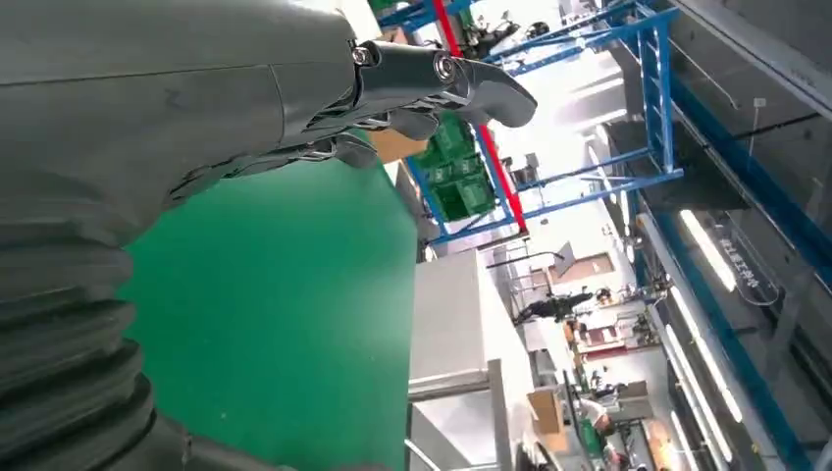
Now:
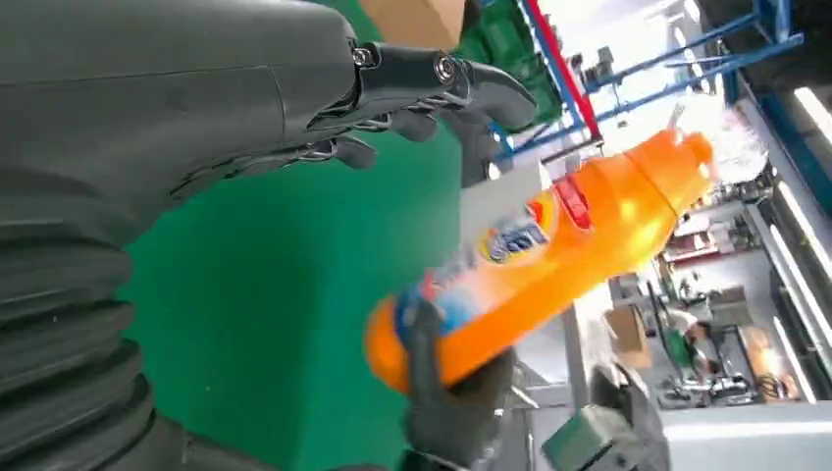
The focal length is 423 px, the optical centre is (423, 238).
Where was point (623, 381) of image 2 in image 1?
[542, 460]
